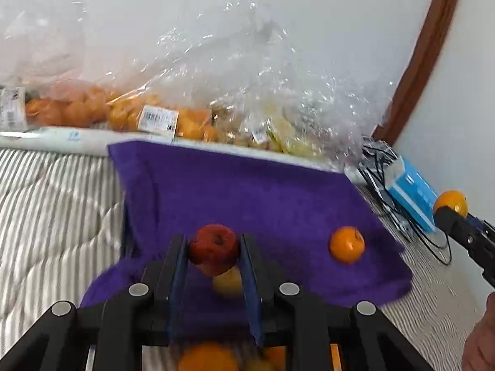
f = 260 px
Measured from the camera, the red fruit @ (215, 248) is 107 mm away.
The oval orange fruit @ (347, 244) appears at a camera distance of 257 mm.
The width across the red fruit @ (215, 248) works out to 22 mm.
